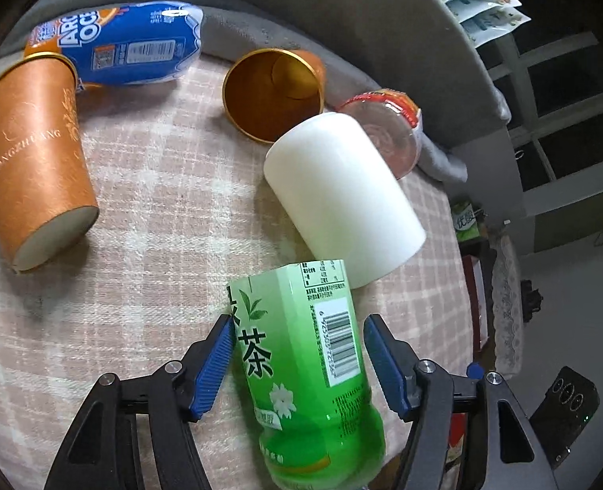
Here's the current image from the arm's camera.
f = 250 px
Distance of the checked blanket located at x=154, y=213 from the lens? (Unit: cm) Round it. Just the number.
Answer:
12
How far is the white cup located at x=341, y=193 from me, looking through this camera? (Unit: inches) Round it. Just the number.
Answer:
5
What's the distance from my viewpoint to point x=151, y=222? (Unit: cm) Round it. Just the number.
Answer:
12
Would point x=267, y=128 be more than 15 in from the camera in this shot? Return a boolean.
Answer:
false
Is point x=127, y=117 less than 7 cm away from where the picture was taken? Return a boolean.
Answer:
false
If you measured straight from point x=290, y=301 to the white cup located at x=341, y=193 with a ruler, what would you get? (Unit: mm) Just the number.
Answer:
62
